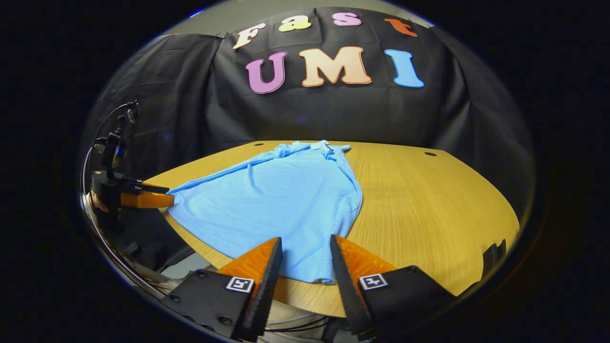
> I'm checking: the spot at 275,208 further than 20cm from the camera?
yes
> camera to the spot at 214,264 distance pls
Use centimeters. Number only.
12.2
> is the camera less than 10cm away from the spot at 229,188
no
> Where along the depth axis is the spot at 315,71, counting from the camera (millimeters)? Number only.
615
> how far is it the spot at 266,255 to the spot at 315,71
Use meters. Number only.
0.874
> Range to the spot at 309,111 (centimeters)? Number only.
74.9
